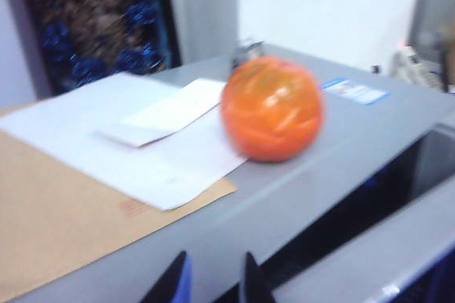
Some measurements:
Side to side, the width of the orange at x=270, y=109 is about 71 millimetres.
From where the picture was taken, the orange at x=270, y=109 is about 230 millimetres away.
